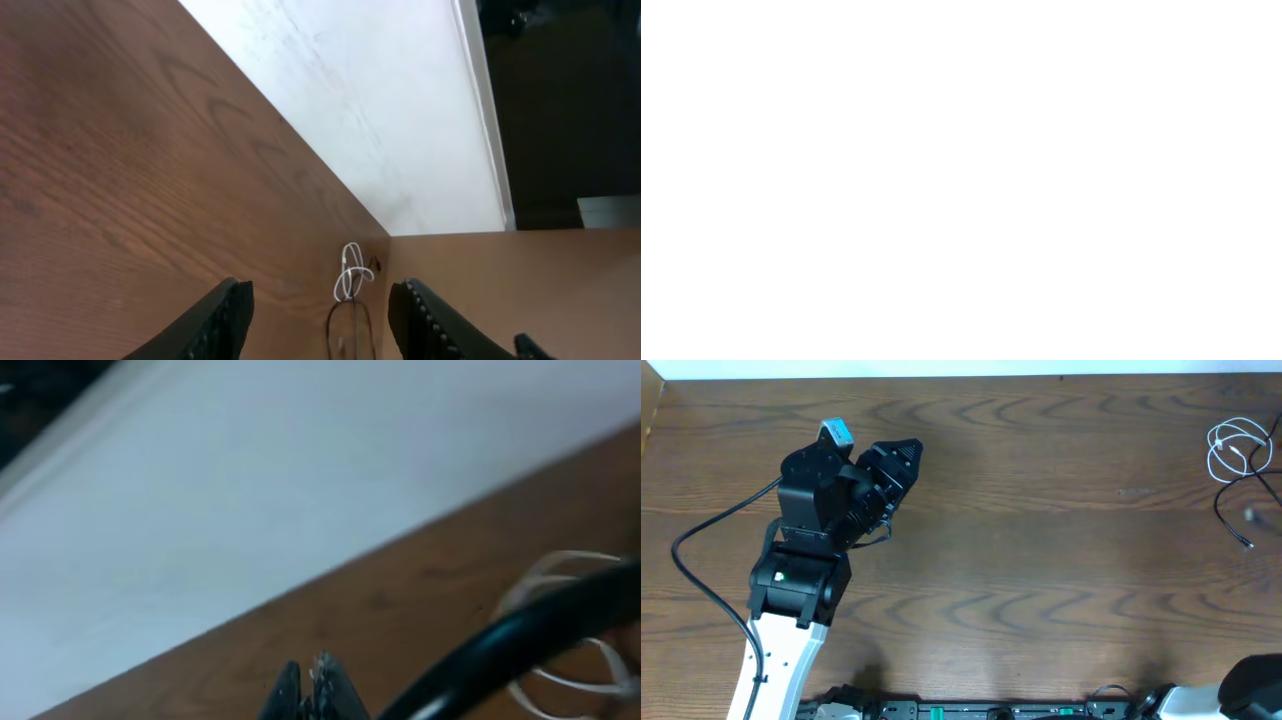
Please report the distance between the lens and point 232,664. 62.8 centimeters
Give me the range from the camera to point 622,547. 43.1 centimeters
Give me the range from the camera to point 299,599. 62.7 centimeters
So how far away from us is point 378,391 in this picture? 42.0 centimeters
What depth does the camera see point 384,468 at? 49.1 centimeters
